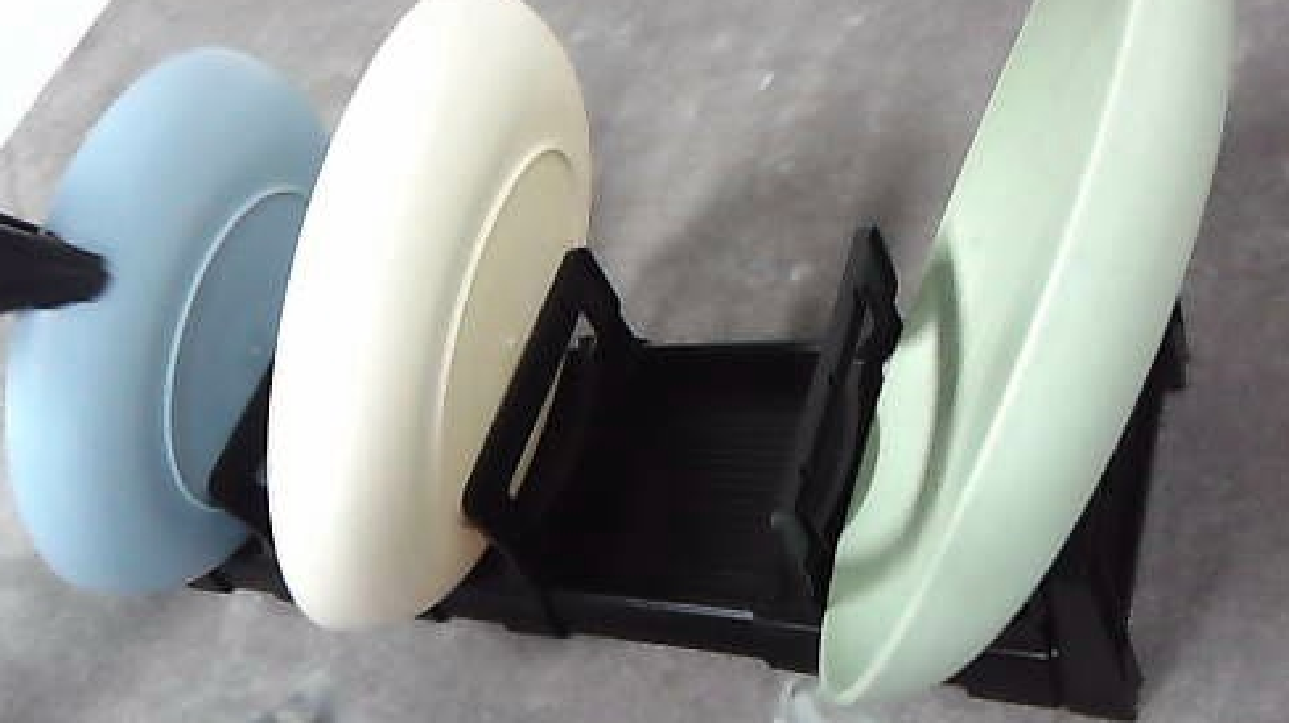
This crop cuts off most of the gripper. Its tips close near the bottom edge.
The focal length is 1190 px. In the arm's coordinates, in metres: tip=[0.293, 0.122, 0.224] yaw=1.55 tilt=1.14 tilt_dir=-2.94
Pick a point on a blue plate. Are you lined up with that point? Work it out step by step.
Blue plate: pixel (186, 186)
Spot straight below the gripper: below the picture
Offset right in the picture ≈ -0.156 m
Offset up in the picture ≈ 0.258 m
Picture right, in the arm's axes = (cos(yaw), sin(yaw)) = (cos(1.55), sin(1.55)) = (0.021, 1.000)
Picture up, in the arm's axes = (-sin(yaw), cos(yaw)) = (-1.000, 0.021)
Move = offset right * picture right + offset up * picture up = -0.156 * (0.021, 1.000) + 0.258 * (-1.000, 0.021) = (-0.261, -0.151) m
Target = tip + move = (0.293, 0.122) + (-0.261, -0.151) = (0.032, -0.029) m
Distance to move = sqrt((-0.261)^2 + (-0.151)^2) = 0.302 m
Lined up (within 0.02 m)? 0.302 >= 0.02, so no
